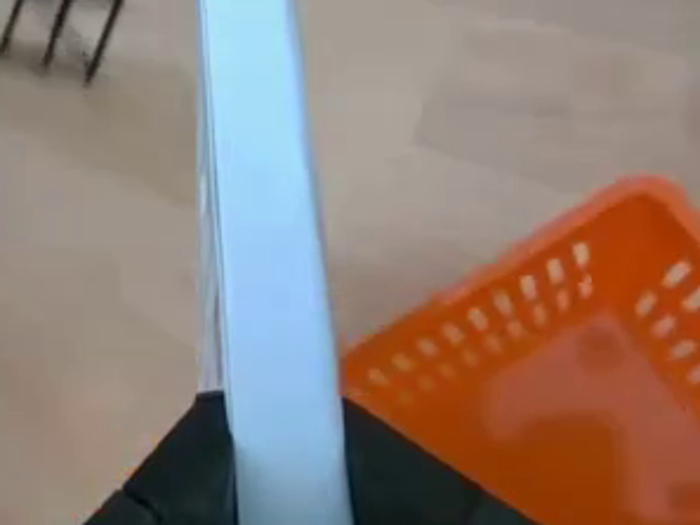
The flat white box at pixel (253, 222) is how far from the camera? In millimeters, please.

101mm

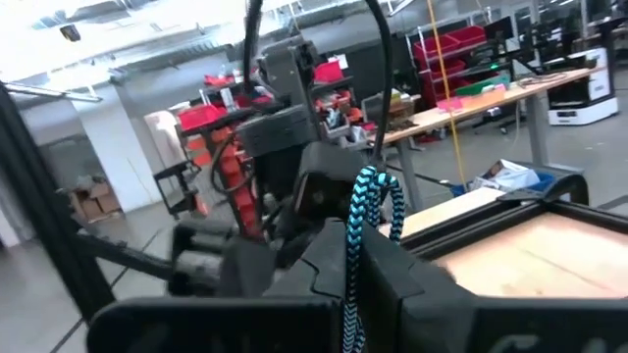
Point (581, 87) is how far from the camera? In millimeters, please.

3273mm

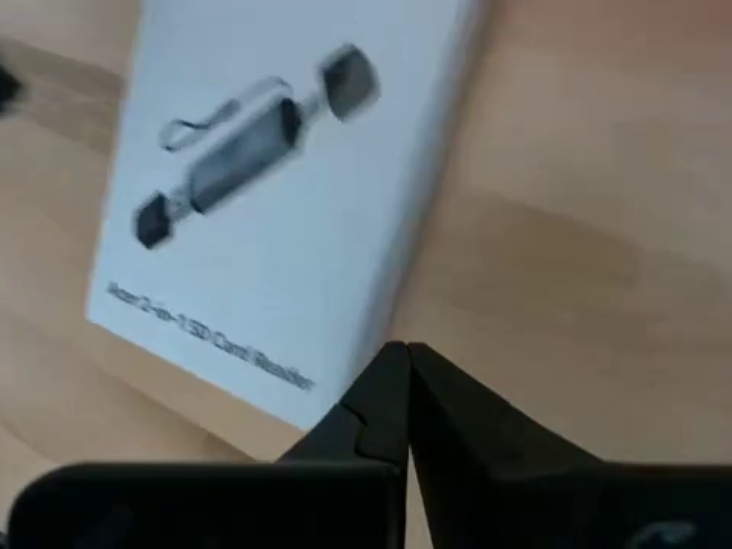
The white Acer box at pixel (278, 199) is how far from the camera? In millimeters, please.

121mm

